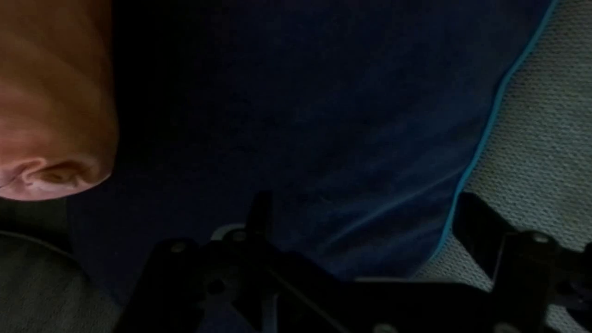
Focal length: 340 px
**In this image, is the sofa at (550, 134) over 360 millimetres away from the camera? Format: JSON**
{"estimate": false}

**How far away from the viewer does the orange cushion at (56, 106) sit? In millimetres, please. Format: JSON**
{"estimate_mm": 163}

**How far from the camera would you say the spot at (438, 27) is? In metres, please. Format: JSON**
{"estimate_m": 0.163}

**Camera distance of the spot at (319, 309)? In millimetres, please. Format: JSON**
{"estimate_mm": 77}

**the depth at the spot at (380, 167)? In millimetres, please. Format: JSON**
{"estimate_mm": 186}

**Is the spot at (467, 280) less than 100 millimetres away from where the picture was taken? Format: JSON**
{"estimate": false}

